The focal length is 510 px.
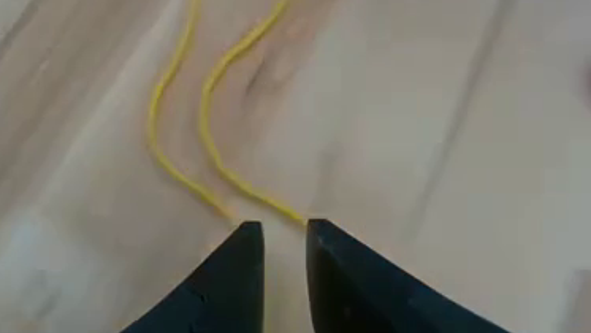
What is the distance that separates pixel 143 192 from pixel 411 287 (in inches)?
3.01

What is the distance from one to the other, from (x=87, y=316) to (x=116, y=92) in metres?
0.058

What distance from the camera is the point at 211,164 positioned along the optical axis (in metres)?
0.133

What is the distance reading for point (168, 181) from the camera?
0.130 metres

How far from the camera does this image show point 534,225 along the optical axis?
14.2cm

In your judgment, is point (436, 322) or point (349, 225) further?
point (349, 225)

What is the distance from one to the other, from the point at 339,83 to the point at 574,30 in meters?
0.077

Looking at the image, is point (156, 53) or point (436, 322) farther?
point (156, 53)

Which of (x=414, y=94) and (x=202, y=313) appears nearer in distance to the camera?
(x=202, y=313)

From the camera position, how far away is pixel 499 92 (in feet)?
0.503

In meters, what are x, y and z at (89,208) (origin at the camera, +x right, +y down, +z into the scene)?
(-0.052, 0.011, 0.124)

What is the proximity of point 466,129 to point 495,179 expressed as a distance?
0.016 m

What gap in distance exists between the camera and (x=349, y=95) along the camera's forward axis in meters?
0.145

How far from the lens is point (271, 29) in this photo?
148 mm

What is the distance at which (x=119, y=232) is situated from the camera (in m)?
0.124

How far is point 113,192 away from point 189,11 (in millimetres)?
57

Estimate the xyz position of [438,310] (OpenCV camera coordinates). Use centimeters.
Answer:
(1.8, 1.9, 7.0)

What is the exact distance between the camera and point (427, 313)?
69 millimetres

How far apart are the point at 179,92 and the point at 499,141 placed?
0.090 m

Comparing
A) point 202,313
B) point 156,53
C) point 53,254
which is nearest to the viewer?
point 202,313

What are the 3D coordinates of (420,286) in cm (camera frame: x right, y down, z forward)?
(1.8, 1.7, 7.8)

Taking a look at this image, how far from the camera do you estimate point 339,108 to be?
0.472 feet

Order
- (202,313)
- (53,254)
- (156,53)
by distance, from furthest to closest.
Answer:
(156,53)
(53,254)
(202,313)
